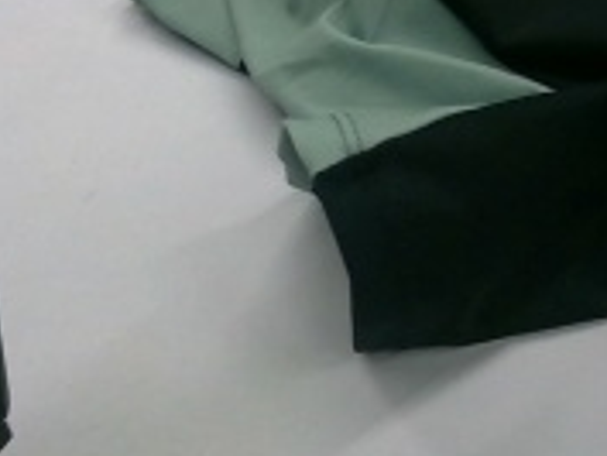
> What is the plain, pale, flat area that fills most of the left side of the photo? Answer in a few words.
a white or light grey surface
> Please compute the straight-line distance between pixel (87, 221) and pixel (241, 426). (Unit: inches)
My estimate is 3.6 in.
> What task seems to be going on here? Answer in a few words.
handling or folding fabric
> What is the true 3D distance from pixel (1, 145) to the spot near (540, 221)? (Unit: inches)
I'd say 7.4 in.
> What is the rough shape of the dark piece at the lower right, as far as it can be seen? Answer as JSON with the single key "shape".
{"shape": "four-sided"}
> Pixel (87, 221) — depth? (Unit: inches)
Looks like 9.3 in.
